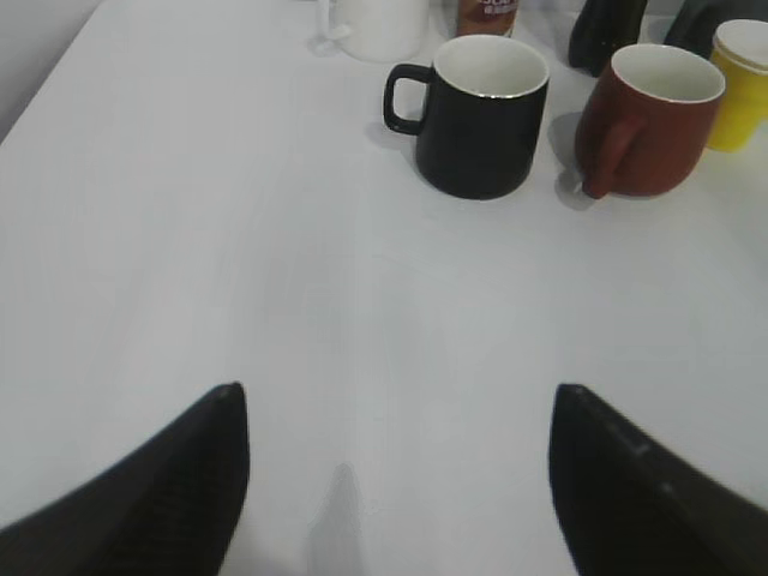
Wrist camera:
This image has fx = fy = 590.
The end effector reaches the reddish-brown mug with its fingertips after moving 17.1 centimeters right, 2.4 centimeters up and 30.9 centimeters forward.
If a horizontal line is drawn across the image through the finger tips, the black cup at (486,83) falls above it.
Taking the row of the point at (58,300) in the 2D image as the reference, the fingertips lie below it.
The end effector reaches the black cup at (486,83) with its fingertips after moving 7.2 centimeters right, 4.5 centimeters up and 36.9 centimeters forward.
